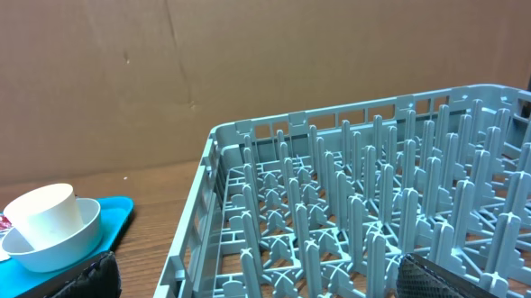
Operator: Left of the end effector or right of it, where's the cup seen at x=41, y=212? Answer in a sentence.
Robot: Pretty sure it's left.
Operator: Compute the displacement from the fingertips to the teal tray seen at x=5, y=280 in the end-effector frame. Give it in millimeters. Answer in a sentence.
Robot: 329 millimetres to the left, 228 millimetres down and 205 millimetres forward to get there.
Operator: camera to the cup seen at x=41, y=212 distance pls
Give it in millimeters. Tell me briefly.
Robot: About 351 millimetres from the camera.
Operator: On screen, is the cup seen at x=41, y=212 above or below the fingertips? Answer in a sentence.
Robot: The cup seen at x=41, y=212 appears above the fingertips in the picture.
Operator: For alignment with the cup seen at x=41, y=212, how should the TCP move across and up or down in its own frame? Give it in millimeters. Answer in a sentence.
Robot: To center the cup seen at x=41, y=212 on the tool axis, the gripper moves 262 millimetres to the left and 132 millimetres down.
